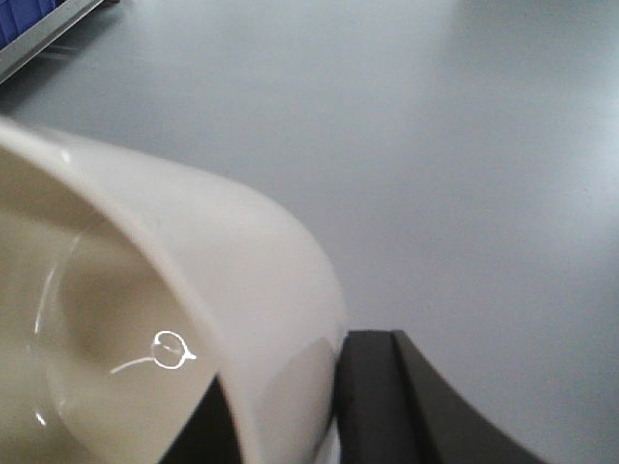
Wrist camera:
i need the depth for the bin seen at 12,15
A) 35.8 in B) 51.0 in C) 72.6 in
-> C
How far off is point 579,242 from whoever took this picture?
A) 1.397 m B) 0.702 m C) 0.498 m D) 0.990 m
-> A
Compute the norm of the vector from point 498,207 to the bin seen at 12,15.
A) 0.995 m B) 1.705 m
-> B
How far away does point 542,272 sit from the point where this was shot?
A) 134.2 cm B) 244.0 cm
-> A
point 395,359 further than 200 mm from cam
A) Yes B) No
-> B
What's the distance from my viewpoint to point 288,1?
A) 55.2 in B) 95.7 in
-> B
